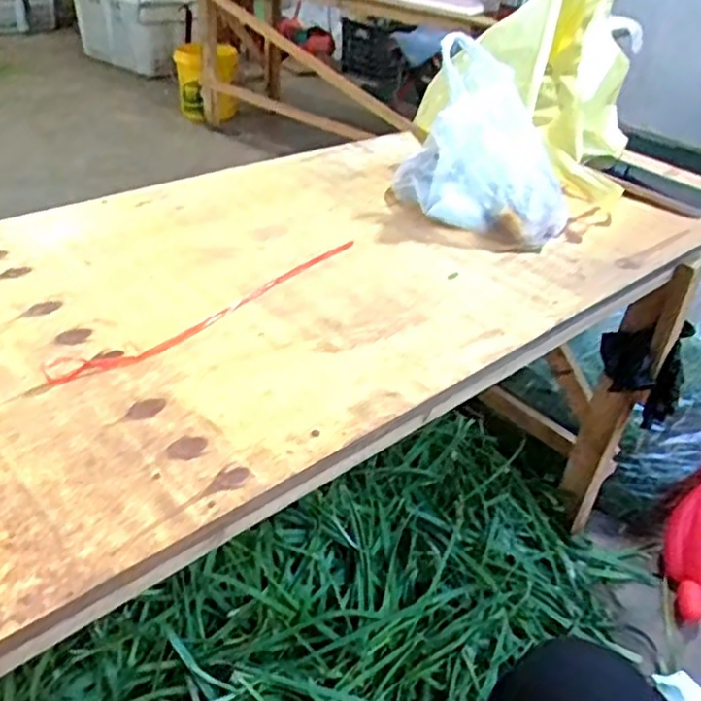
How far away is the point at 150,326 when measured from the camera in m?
0.563

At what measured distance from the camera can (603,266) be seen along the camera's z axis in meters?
0.721

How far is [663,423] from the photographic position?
114.7 centimetres

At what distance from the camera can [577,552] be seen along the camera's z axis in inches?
45.30

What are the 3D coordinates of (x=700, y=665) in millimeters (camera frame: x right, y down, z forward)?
(510, 459, 1017)

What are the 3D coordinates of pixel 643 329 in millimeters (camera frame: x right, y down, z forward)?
(389, -28, 927)

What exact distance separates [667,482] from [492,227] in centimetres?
70.6

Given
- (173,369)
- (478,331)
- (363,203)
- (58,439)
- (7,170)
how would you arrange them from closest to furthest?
(58,439) → (173,369) → (478,331) → (363,203) → (7,170)

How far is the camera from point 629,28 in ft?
6.933

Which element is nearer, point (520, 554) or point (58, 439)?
point (58, 439)

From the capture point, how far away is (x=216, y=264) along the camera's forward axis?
672 mm

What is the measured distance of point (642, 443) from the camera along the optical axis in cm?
116.6

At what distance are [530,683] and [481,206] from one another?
26.17 inches

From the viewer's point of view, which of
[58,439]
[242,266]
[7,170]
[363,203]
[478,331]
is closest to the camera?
[58,439]

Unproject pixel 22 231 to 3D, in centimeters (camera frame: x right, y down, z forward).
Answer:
(-32.3, -11.7, 68.9)

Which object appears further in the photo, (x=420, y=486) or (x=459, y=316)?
(x=420, y=486)

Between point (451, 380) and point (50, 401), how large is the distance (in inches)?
11.47

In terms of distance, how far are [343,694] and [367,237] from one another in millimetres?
570

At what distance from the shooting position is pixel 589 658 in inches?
39.41

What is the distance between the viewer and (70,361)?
514 millimetres

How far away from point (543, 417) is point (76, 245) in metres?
0.840

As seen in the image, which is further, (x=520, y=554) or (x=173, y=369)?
(x=520, y=554)
